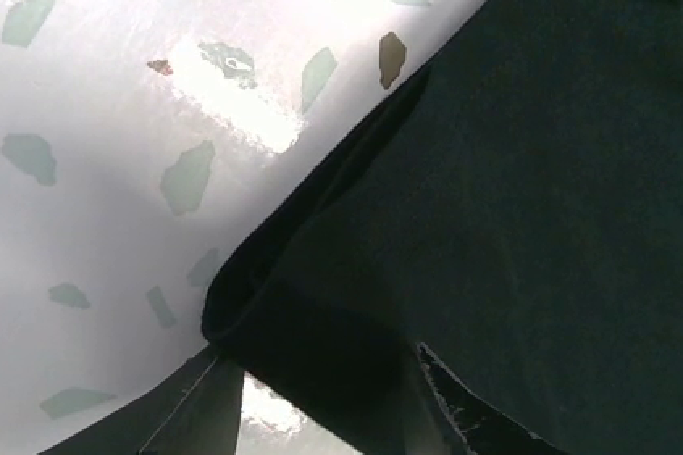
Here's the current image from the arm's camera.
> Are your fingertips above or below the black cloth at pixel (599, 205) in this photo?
below
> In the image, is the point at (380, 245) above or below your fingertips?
above
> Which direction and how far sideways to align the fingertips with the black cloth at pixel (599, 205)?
3.1 inches right
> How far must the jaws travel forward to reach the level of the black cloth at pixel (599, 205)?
1.9 inches
